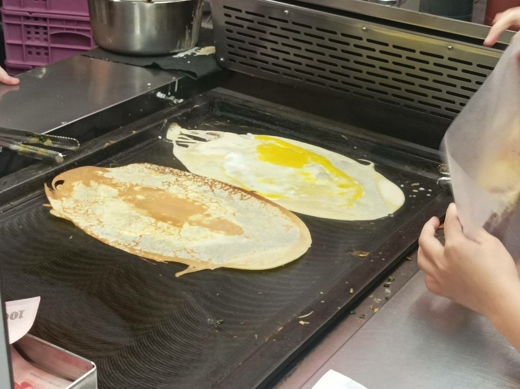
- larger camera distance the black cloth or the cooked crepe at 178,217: the black cloth
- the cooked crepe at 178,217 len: 0.41 m
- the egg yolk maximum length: 0.20 m
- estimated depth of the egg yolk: 1.59 m
